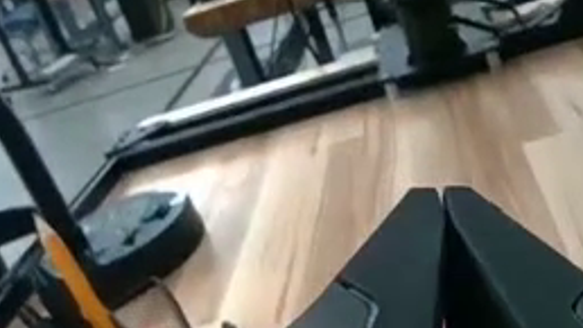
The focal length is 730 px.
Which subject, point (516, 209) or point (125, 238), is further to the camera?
point (125, 238)

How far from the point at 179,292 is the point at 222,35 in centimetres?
138.7

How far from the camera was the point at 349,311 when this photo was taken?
6.9 cm

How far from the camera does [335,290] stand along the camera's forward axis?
0.07 m

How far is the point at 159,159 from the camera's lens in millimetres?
833

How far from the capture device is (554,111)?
23.01 inches

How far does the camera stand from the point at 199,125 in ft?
2.82

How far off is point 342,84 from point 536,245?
72.6cm

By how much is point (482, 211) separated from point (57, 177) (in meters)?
3.88

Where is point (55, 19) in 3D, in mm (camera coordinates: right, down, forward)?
(-1759, -1099, 5690)

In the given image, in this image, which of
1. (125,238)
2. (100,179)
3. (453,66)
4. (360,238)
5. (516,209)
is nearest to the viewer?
(516,209)

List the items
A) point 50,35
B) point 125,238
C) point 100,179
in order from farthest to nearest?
point 50,35 > point 100,179 > point 125,238

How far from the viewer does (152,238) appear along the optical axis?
57.8cm

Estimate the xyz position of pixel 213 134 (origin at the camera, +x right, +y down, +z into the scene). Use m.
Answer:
(-0.083, -0.034, 0.819)

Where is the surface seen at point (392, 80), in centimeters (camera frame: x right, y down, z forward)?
(10.4, -8.6, 74.2)

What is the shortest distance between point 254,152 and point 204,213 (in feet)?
0.38

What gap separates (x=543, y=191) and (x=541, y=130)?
0.10 metres

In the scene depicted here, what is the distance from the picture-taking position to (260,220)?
1.985 ft

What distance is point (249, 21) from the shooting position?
183.2cm

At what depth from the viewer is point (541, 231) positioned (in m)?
0.44

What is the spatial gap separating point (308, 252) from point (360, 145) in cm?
17.1

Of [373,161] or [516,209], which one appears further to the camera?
[373,161]

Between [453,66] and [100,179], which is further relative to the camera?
[100,179]
